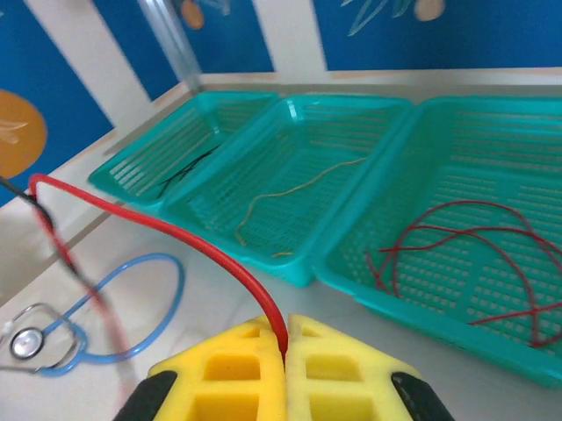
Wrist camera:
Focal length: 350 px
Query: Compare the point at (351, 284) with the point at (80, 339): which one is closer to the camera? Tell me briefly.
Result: The point at (351, 284).
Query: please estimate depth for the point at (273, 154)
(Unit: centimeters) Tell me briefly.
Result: Approximately 65.7 cm.
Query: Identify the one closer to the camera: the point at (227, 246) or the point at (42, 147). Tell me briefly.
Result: Pretty sure it's the point at (227, 246).
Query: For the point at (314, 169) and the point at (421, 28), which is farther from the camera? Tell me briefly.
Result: The point at (314, 169) is the more distant one.
